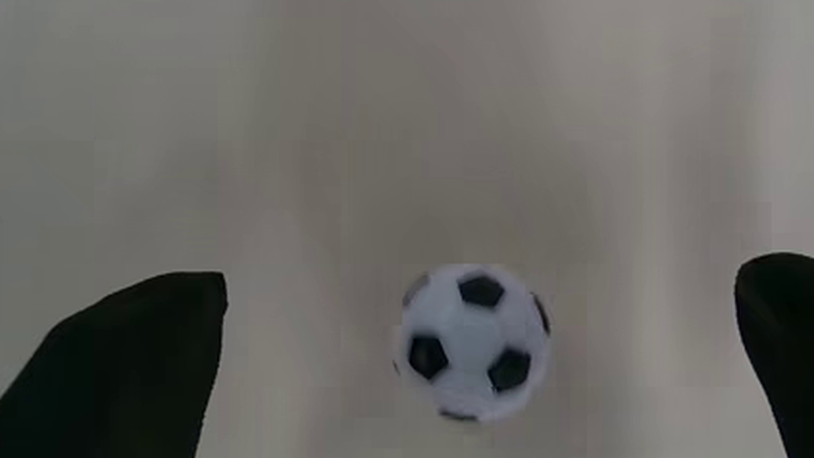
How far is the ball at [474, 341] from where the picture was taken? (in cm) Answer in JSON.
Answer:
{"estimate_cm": 9.9}
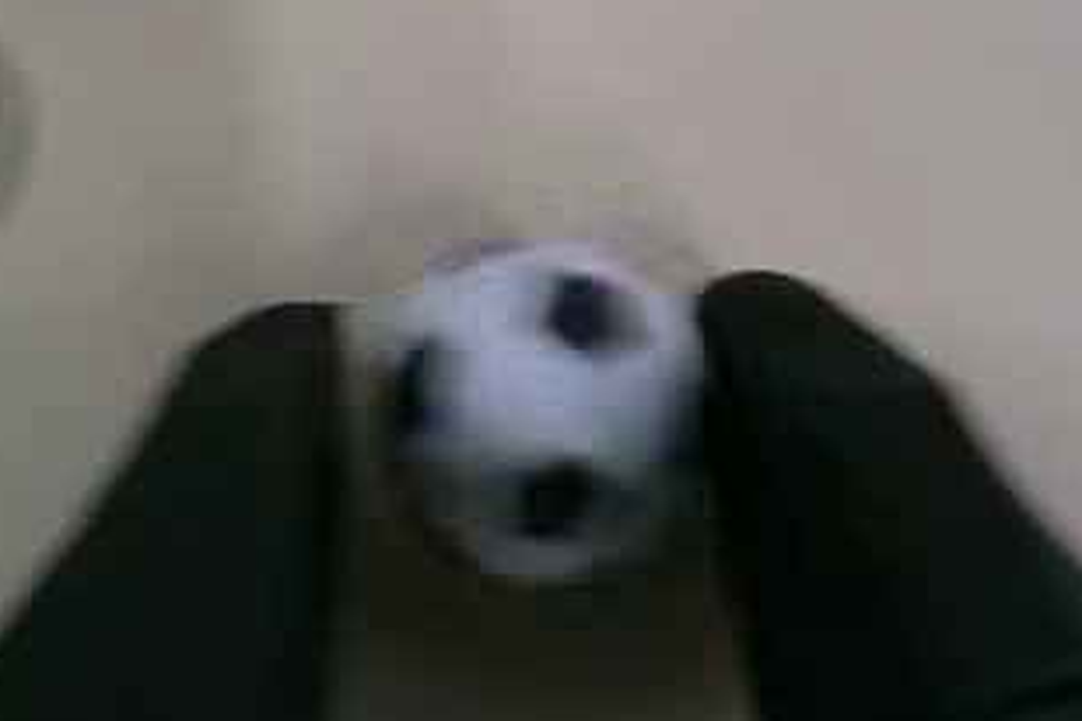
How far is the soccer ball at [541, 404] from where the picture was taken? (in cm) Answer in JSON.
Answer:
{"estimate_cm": 8.3}
